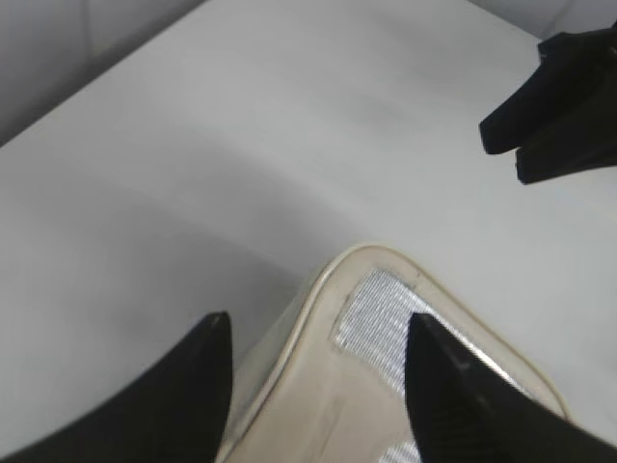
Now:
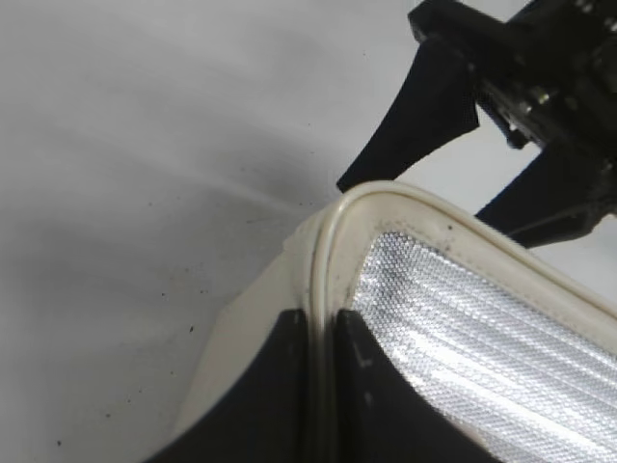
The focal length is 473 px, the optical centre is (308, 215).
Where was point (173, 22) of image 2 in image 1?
[270, 138]
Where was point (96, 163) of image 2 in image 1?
[203, 211]
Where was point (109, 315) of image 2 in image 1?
[189, 302]
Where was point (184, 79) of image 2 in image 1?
[269, 172]
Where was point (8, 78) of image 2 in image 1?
[165, 154]
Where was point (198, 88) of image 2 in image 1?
[276, 178]
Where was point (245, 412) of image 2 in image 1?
on the gripper
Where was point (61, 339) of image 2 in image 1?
[157, 308]
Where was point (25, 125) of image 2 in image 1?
[168, 182]
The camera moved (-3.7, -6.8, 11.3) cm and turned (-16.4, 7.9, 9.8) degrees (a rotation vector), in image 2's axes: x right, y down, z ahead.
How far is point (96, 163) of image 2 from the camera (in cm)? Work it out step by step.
Same point in image 1: (203, 211)
Lens distortion: small
Without the rotation = (203, 211) rotated by (16.4, -7.9, -9.8) degrees = (115, 95)
Shift in y = 95 - 163 = -68 px
Pixels from centre = 95 - 215 = -120 px
Depth = (focal length · move down - pixels from centre · move ahead) / shift = (473 · (-6.8) - (-120) · 11.3) / (-68) = (-3216.4 - (-1356)) / (-68) = -1860.4 / (-68) = 27.4 cm
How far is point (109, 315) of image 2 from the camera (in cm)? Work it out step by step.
Same point in image 1: (189, 302)
Lens distortion: small
Without the rotation = (189, 302) rotated by (16.4, -7.9, -9.8) degrees = (125, 192)
Shift in y = 192 - 315 = -123 px
Pixels from centre = 192 - 215 = -23 px
Depth = (focal length · move down - pixels from centre · move ahead) / shift = (473 · (-6.8) - (-23) · 11.3) / (-123) = (-3216.4 - (-259.9)) / (-123) = -2956.5 / (-123) = 24.0 cm
